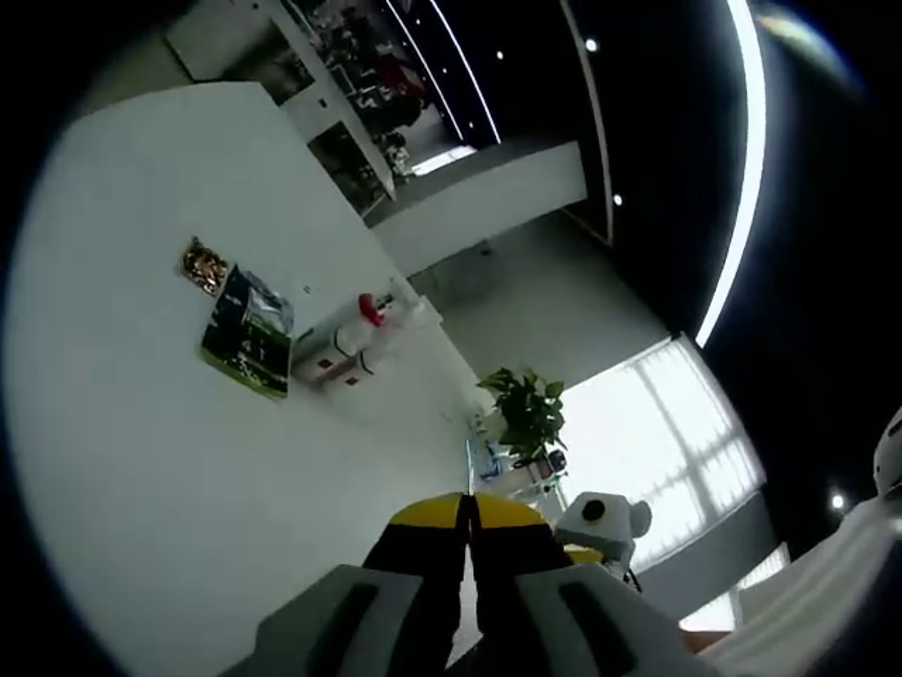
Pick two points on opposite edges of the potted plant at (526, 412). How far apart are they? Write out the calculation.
Actual size ≈ 26.4 cm
Edges: (491, 415), (561, 411)
Apparent size = sqrt((561 - 491)^2 + (415 - 411)^2) = 70 px
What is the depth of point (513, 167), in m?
2.27
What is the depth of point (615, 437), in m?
2.16
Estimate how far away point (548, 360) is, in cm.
265.6
